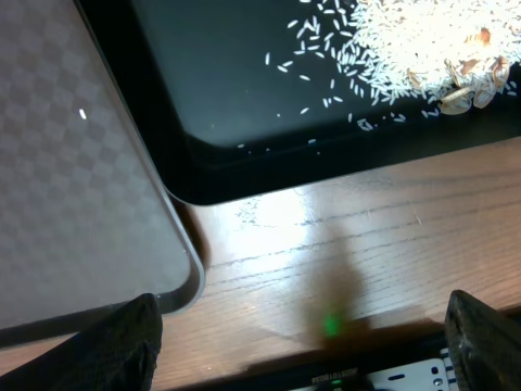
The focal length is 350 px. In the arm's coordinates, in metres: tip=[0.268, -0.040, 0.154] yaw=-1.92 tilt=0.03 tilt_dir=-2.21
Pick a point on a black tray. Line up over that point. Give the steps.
Black tray: pixel (192, 75)
Going straight down, the gripper lands at: (290, 142)
Gap right in the image ≈ -0.061 m
Gap up in the image ≈ 0.046 m
Image right, in the arm's axes = (cos(yaw), sin(yaw)) = (cos(-1.92), sin(-1.92)) = (-0.342, -0.940)
Image up, in the arm's axes = (-sin(yaw), cos(yaw)) = (0.940, -0.342)
Move = gap right × image right + gap up × image up = -0.061 × (-0.342, -0.940) + 0.046 × (0.940, -0.342) = (0.064, 0.042) m
Target = tip + move = (0.268, -0.040) + (0.064, 0.042) = (0.332, 0.002) m
Distance to move = √(0.064² + 0.042²) = 0.077 m
Lined up to begin with (within 0.02 m)? 0.077 ≥ 0.02, so no
